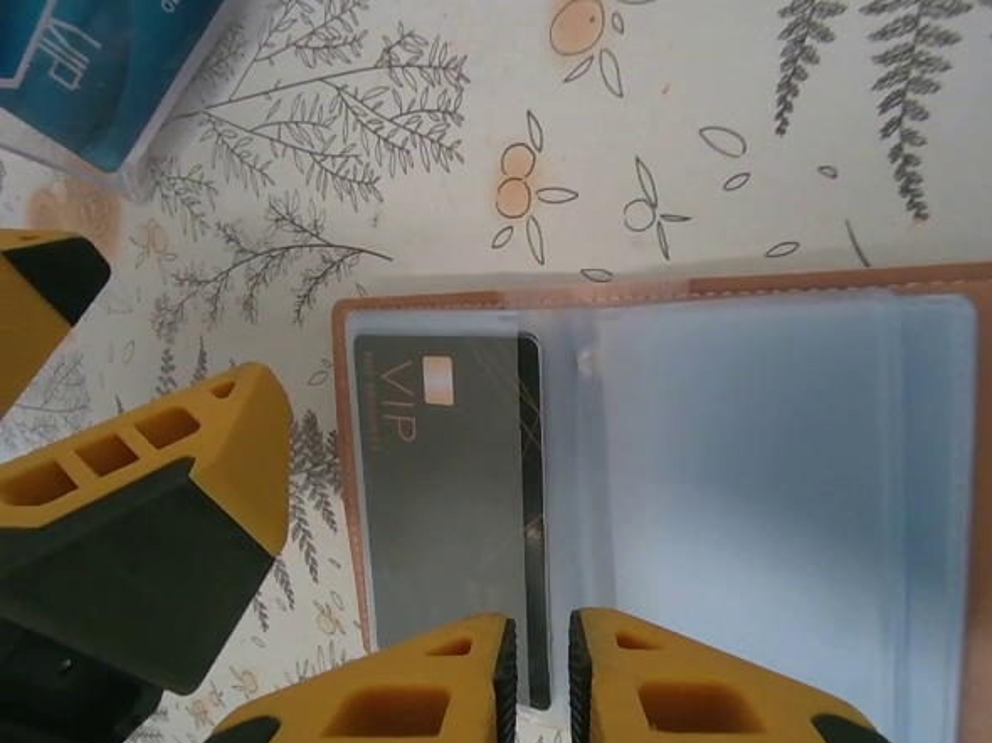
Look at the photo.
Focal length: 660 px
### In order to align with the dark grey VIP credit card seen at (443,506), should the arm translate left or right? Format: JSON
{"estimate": "left"}

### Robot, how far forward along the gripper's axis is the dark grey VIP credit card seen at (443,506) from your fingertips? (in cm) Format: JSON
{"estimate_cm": 6.2}

